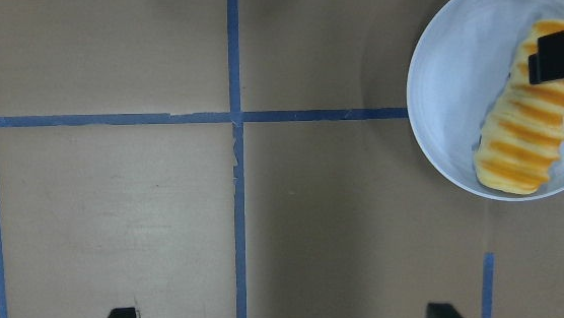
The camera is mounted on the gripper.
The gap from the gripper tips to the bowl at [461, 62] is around 357mm.
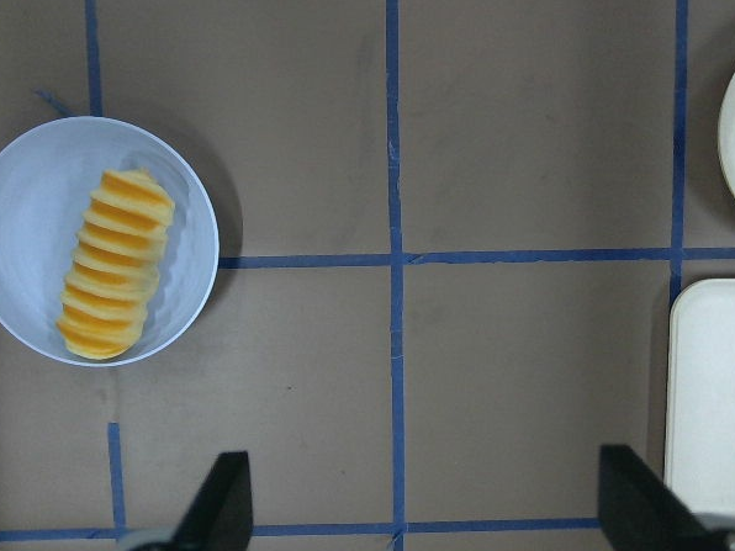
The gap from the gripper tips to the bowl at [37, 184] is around 444mm.
